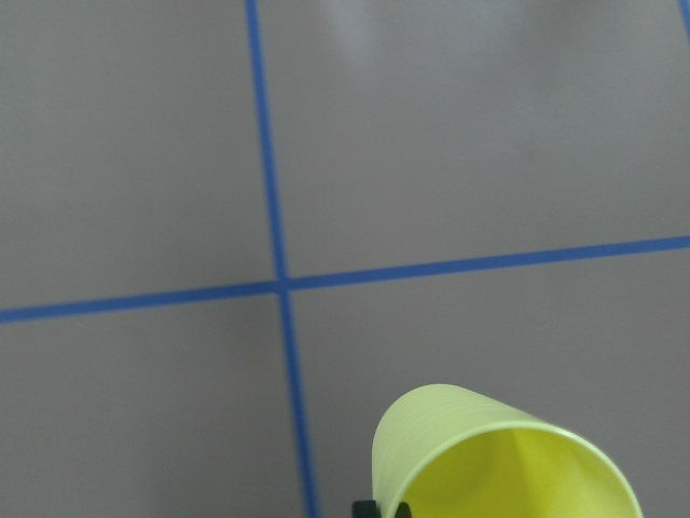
how far away is the point at (440, 352) from the camera in this shot
(Unit: mm) Leave out the unit.
Answer: 404
Estimate how far from the lens the point at (639, 301) is. (Unit: mm) Leave out the unit.
Answer: 415
In this picture, how far from the camera is the point at (591, 163)? (Unit: mm) Leave out the unit.
Answer: 432
Range to the point at (354, 421)? (Unit: mm) Leave out the unit.
Answer: 394
Check: the point at (579, 81) nearer than 240 millimetres to camera? True or false?
Answer: False.
What distance is the point at (188, 202) from the camera at? (Unit: mm) Leave out the unit.
Answer: 430
At what distance from the camera does the point at (469, 267) appear? (Unit: mm) Leave out the unit.
Answer: 415
